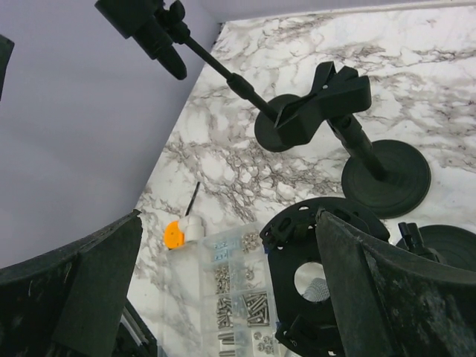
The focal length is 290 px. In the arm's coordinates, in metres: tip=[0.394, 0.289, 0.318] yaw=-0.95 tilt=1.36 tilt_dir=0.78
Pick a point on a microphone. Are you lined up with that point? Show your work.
Microphone: at (131, 16)
Going straight down, the gripper lands at: (311, 251)
Offset right in the image ≈ -0.103 m
Offset up in the image ≈ 0.216 m
Image right, in the arm's axes = (cos(yaw), sin(yaw)) = (cos(-0.95), sin(-0.95)) = (0.582, -0.813)
Image up, in the arm's axes = (-sin(yaw), cos(yaw)) = (0.813, 0.582)
Move = offset right * image right + offset up * image up = -0.103 * (0.582, -0.813) + 0.216 * (0.813, 0.582) = (0.116, 0.209) m
Goal = tip + move = (0.394, 0.289) + (0.116, 0.209) = (0.510, 0.498) m
Distance to move = sqrt(0.116^2 + 0.209^2) = 0.239 m
Lined up (within 0.02 m)? 0.239 >= 0.02, so no
